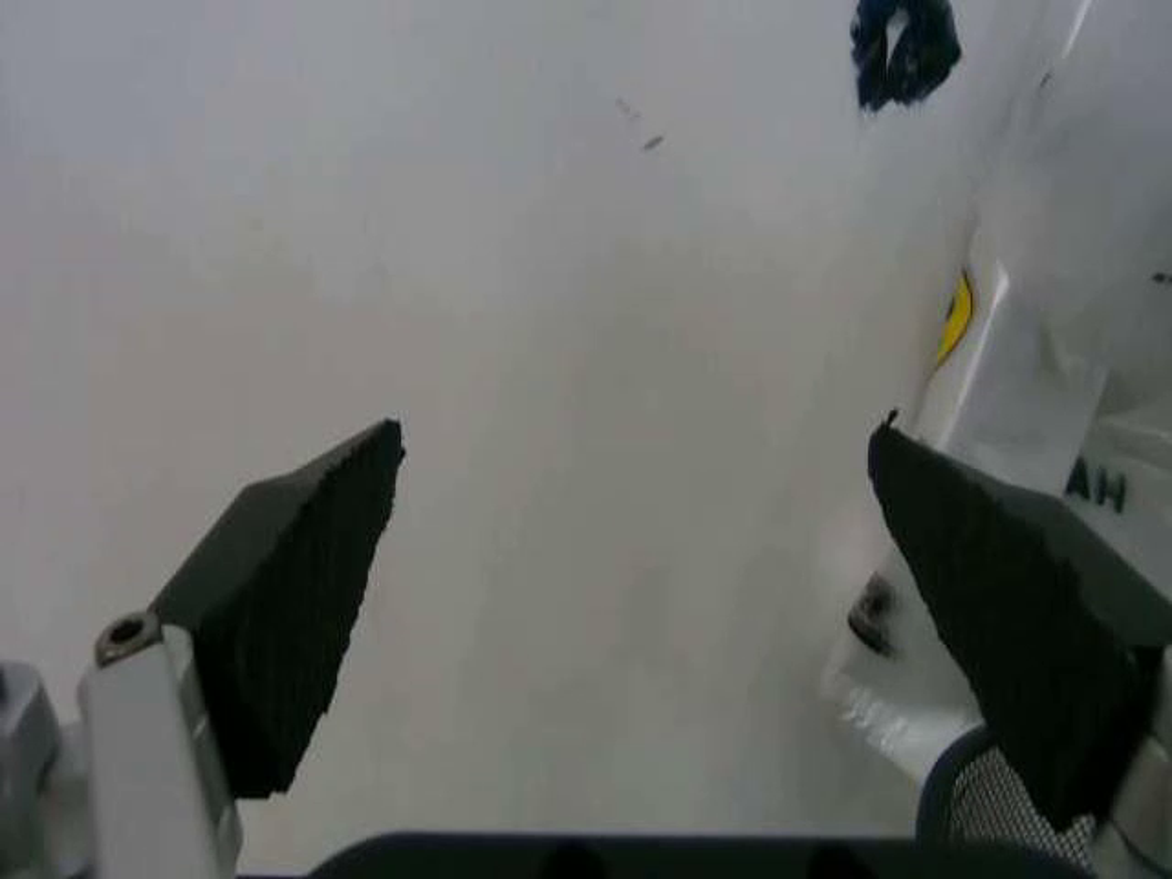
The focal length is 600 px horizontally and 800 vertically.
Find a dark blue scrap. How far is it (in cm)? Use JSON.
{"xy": [905, 74], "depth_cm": 33.8}
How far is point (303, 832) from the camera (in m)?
0.416
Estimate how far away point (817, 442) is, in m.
0.376
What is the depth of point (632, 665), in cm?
40.0
